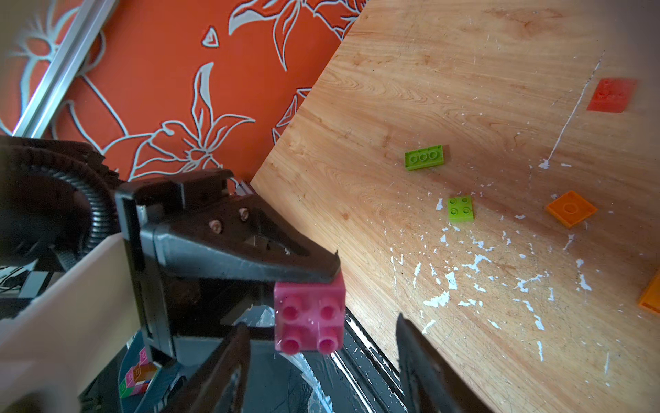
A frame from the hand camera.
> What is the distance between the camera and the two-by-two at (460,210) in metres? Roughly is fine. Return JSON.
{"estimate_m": 0.35}
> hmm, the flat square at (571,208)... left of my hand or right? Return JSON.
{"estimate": "right"}
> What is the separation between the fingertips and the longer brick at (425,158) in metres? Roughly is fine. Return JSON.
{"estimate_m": 0.38}
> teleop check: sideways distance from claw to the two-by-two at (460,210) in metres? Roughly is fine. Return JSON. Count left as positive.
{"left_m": -0.20}
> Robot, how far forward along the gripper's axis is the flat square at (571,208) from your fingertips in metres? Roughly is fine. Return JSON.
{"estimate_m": 0.19}
